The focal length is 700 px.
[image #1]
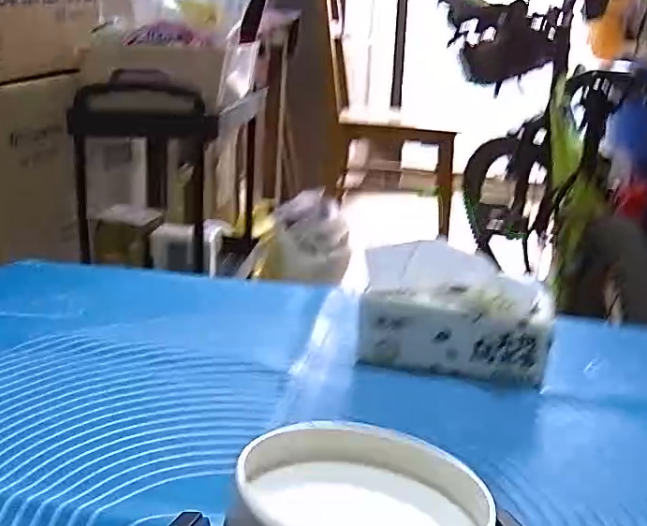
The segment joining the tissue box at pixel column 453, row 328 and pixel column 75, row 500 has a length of 10.4 inches.
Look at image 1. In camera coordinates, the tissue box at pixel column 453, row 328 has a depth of 18.2 inches.
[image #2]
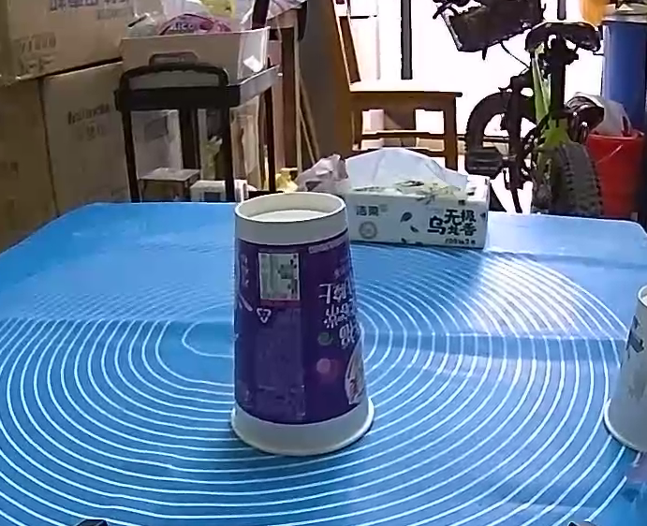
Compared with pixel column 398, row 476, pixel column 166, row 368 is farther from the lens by 4.8 inches.
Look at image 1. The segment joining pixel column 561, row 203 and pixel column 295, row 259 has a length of 31.6 inches.
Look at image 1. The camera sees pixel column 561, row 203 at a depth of 42.0 inches.
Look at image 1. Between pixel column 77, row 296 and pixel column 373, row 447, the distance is 19.2 inches.
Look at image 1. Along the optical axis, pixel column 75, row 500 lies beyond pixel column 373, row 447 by 6.8 inches.
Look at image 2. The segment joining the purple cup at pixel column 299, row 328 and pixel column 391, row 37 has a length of 121.1 inches.
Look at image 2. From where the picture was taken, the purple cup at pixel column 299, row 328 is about 13.6 inches away.
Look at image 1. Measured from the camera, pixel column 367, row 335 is 18.9 inches away.
